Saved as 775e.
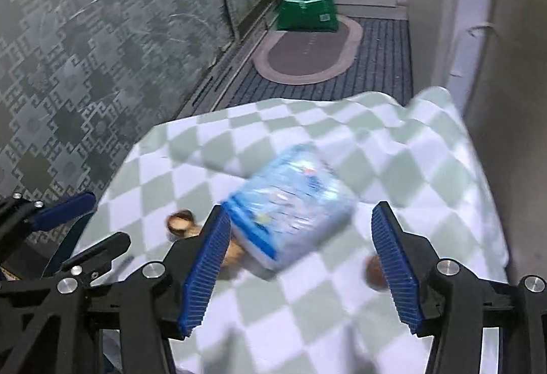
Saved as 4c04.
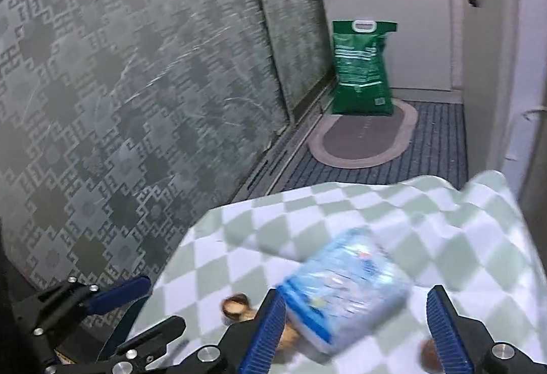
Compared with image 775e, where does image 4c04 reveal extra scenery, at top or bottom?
Top.

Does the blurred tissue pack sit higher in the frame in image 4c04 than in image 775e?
No.

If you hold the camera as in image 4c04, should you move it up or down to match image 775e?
Down.

